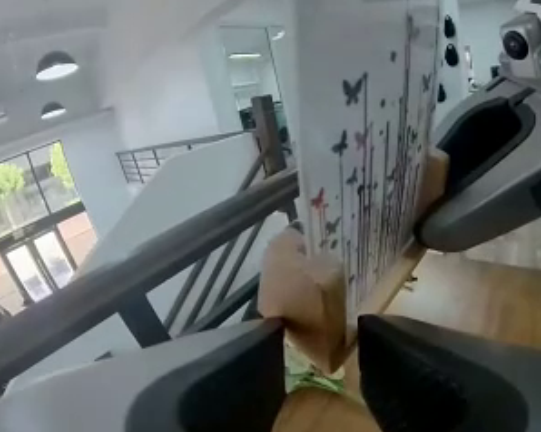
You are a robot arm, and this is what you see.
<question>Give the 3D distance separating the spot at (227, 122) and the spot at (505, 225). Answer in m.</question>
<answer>About 3.568 m, straight-line.</answer>
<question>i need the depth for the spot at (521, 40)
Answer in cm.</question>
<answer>9.2 cm.</answer>
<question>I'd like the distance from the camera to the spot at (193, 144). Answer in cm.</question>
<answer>Maybe 373.4 cm.</answer>
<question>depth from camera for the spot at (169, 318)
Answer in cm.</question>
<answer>Maybe 207.1 cm.</answer>
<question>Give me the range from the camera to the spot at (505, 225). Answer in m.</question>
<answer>Somewhere near 0.100 m.</answer>
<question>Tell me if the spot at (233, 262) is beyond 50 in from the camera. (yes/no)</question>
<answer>Yes</answer>
